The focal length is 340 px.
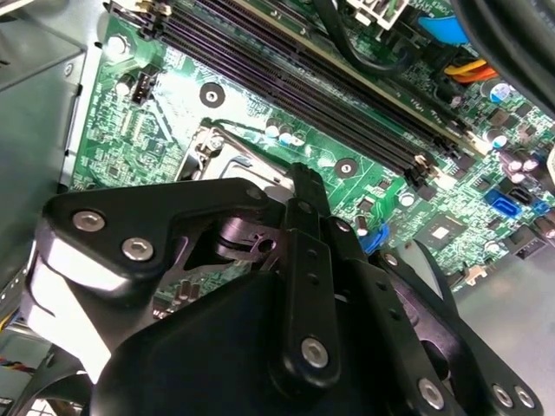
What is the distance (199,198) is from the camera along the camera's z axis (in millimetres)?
96

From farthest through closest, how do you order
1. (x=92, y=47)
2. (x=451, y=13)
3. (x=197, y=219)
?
(x=92, y=47)
(x=451, y=13)
(x=197, y=219)

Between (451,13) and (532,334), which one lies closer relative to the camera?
(451,13)

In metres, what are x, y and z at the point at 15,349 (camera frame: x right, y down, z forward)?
(-0.146, 0.080, 0.189)

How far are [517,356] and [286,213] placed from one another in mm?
216

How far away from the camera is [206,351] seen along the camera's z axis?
62 millimetres

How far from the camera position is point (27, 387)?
156 mm

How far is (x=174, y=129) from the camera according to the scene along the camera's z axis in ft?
0.549

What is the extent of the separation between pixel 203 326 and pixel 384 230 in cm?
13.6

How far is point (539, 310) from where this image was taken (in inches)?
8.47

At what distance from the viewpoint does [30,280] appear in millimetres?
75

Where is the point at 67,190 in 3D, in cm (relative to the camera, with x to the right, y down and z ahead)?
(-12.5, -0.9, 20.2)

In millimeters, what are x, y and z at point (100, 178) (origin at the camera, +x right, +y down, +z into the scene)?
(-96, -15, 186)

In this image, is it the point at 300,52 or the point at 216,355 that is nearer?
the point at 216,355

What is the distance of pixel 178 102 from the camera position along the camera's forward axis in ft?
0.523

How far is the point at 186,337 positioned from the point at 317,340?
0.082ft

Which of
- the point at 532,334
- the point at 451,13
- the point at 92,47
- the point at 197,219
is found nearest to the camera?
the point at 197,219

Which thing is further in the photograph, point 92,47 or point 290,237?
point 92,47

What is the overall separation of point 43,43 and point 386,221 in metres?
0.185

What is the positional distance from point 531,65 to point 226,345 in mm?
98

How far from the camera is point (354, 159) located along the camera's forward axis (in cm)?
17.4

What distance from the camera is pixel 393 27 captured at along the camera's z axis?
130mm

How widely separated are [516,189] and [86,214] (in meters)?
0.189
